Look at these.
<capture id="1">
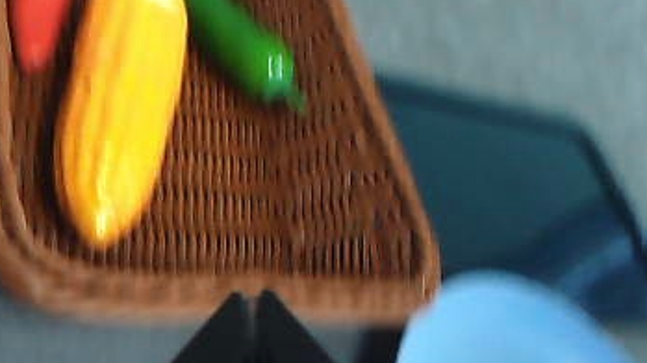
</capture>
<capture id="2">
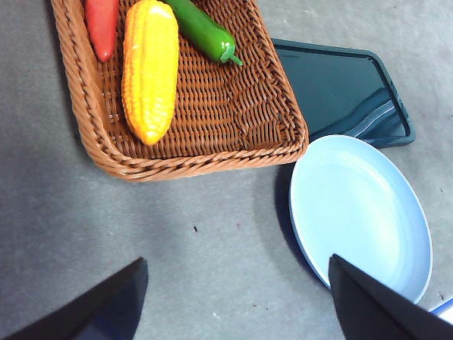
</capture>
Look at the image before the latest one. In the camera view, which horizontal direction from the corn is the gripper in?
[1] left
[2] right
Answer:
[2] right
